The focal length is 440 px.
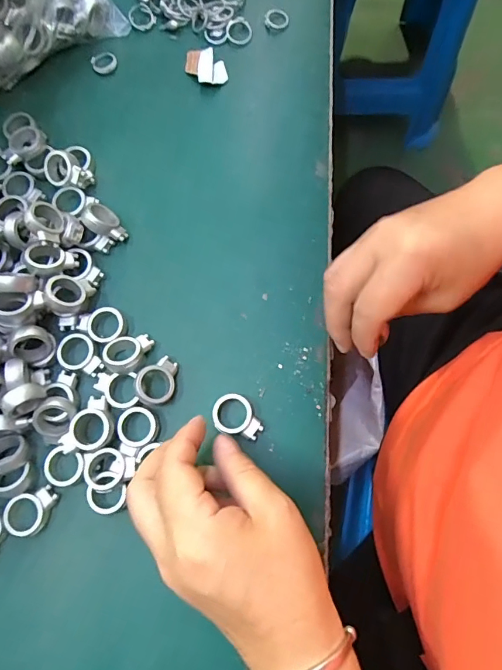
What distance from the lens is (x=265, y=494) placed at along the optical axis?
8.70 inches

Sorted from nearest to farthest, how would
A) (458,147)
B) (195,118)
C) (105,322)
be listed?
(105,322) → (195,118) → (458,147)

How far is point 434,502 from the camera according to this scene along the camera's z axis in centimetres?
24.9

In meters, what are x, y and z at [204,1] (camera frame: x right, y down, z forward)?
(-0.040, -0.290, 0.380)

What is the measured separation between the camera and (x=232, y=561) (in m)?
0.191

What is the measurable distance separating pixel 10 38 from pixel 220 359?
289mm

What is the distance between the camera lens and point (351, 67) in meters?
1.196

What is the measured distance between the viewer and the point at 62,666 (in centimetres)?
26.6

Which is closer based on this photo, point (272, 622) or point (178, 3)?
point (272, 622)

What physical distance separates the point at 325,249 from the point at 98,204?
0.172 m

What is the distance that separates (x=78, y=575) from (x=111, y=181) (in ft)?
0.922

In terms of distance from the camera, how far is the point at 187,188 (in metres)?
0.344

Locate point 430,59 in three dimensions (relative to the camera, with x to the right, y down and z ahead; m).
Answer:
(0.371, -0.569, 0.903)

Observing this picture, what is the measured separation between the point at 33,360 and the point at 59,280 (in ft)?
0.188

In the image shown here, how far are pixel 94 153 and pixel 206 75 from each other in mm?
112

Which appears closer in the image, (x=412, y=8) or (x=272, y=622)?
(x=272, y=622)

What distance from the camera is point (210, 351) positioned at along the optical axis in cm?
30.5

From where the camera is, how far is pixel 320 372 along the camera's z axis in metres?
0.299

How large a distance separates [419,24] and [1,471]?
149.6 centimetres

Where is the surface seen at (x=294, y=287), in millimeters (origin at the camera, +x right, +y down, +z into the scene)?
(31, -34, 315)

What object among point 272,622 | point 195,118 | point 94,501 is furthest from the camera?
point 195,118

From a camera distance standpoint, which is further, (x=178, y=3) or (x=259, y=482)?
(x=178, y=3)

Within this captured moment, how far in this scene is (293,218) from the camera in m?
0.331
